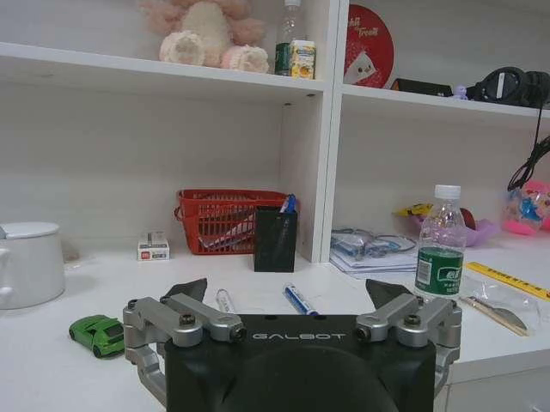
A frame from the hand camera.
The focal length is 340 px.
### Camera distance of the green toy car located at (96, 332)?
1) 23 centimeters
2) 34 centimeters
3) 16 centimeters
2

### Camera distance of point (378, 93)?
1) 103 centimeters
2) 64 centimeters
2

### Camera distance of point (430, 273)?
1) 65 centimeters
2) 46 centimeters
2

